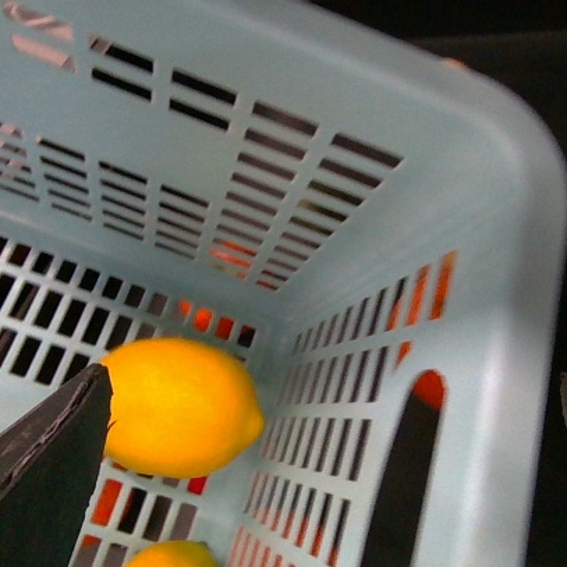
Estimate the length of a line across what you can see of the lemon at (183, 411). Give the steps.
Physical span ≈ 6.2 cm
Opposite edges: (179, 338), (187, 476)
Span in pixels = sqrt((187 - 179)^2 + (476 - 338)^2) = 138 px
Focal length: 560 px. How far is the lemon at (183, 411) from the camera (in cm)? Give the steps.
Distance = focal length * physical span / span in pixels = 560 * 6.2 / 138 = 25.2 cm
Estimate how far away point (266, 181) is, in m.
0.23
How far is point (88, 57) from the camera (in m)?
0.19
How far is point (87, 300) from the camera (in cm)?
32.7
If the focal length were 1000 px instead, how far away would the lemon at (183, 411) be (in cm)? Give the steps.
Distance = focal length * physical span / span in pixels = 1000 * 6.2 / 138 = 44.9 cm
